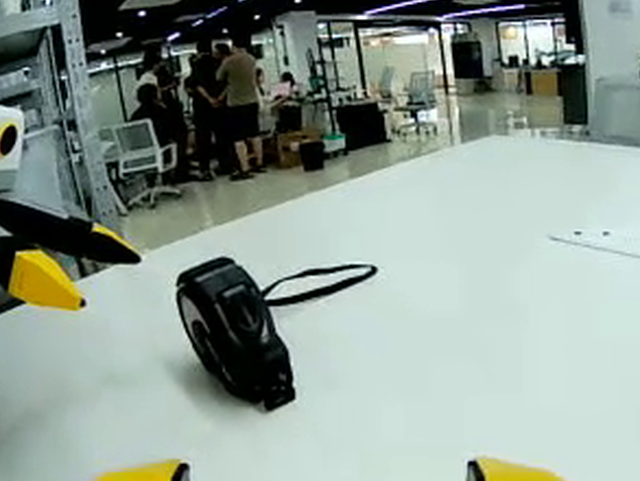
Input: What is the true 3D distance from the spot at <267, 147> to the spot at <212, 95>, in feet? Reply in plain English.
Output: They're about 2.6 feet apart.
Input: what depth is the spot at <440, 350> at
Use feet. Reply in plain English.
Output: Close to 1.0 feet.
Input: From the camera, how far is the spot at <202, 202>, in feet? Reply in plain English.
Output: It's 12.8 feet away.
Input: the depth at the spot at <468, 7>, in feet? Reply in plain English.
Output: Somewhere near 16.2 feet.
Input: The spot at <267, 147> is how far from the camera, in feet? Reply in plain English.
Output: Somewhere near 15.3 feet.
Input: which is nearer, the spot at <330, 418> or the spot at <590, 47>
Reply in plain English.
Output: It's the spot at <330, 418>.
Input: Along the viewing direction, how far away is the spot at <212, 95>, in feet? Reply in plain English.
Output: It's 14.2 feet away.
